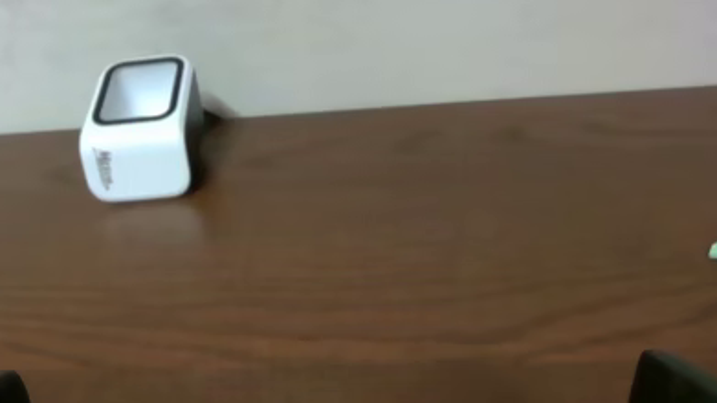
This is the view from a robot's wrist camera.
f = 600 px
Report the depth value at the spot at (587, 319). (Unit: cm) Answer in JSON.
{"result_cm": 34.1}

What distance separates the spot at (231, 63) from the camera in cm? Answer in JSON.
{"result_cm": 59.7}

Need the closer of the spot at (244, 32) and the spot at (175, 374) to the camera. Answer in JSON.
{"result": "spot at (175, 374)"}

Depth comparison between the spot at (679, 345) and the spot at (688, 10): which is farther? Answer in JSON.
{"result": "spot at (688, 10)"}

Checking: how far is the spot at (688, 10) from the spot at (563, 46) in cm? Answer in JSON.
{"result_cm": 11.2}

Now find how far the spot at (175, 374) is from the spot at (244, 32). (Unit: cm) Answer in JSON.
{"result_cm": 36.6}

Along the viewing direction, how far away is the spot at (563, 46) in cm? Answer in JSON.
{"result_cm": 58.4}

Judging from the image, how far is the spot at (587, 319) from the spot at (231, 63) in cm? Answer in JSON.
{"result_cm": 41.7}

